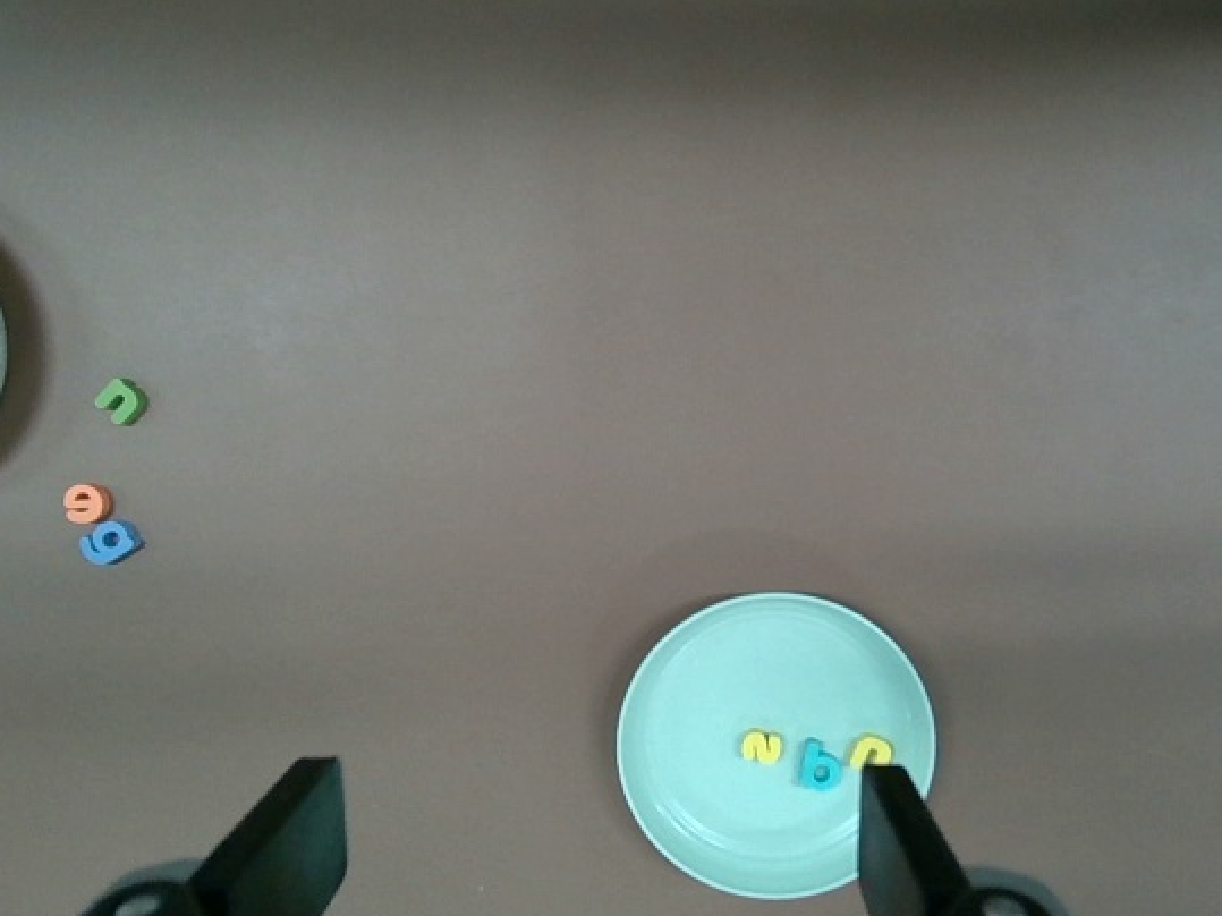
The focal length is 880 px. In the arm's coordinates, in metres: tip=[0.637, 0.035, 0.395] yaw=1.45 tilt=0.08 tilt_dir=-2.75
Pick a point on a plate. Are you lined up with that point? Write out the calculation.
Plate: at (749, 708)
Spot straight below the gripper: (668, 526)
Offset right in the image ≈ 0.051 m
Offset up in the image ≈ -0.118 m
Image right, in the arm's axes = (cos(yaw), sin(yaw)) = (cos(1.45), sin(1.45)) = (0.121, 0.993)
Image up, in the arm's axes = (-sin(yaw), cos(yaw)) = (-0.993, 0.121)
Move = offset right × image right + offset up × image up = 0.051 × (0.121, 0.993) + (-0.118) × (-0.993, 0.121) = (0.123, 0.036) m
Goal = tip + move = (0.637, 0.035) + (0.123, 0.036) = (0.760, 0.071) m
Distance to move = √(0.123² + 0.036²) = 0.128 m
Lined up (within 0.02 m)? 0.128 ≥ 0.02, so no
